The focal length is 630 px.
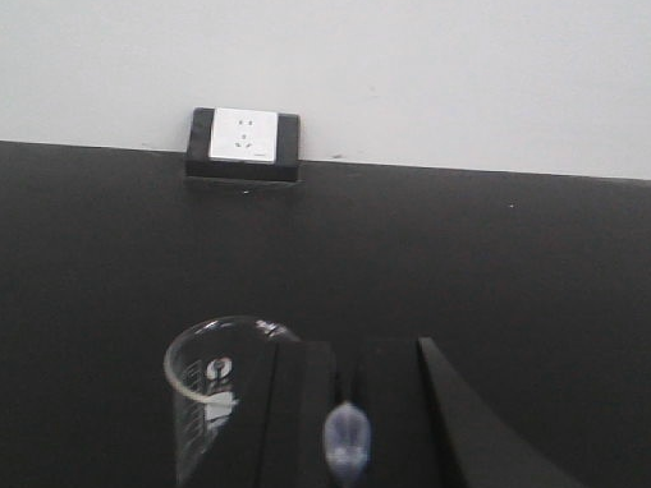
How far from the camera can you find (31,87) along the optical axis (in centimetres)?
84.7

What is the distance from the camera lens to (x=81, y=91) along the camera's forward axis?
2.795ft

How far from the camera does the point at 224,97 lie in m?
0.86

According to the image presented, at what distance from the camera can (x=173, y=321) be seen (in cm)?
53.6

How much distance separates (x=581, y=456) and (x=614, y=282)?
0.888 ft

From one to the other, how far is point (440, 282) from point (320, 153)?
34.9 cm

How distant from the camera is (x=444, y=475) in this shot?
83 millimetres

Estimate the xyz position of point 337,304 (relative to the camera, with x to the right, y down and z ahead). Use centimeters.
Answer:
(1.0, 5.5, 57.4)

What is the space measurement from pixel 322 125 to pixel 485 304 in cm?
39.8

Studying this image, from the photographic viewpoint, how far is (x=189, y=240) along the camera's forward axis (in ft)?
2.19

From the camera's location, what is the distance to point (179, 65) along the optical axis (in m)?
0.84

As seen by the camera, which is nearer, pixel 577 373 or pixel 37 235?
pixel 577 373

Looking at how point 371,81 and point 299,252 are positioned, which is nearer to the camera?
point 299,252

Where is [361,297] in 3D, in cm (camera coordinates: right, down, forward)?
(3.3, 5.0, 59.0)

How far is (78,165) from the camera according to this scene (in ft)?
2.71

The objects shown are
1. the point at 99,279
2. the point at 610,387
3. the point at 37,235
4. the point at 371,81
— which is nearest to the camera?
the point at 610,387

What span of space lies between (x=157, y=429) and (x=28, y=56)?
1.996ft

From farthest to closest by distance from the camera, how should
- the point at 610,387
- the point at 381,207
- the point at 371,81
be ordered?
the point at 371,81 → the point at 381,207 → the point at 610,387

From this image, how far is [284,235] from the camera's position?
69.0 cm

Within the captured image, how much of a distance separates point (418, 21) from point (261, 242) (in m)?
0.38

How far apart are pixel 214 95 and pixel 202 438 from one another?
61.3cm

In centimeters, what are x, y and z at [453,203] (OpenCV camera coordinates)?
(16.4, -5.2, 80.2)

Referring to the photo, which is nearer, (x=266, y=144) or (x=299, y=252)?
(x=299, y=252)
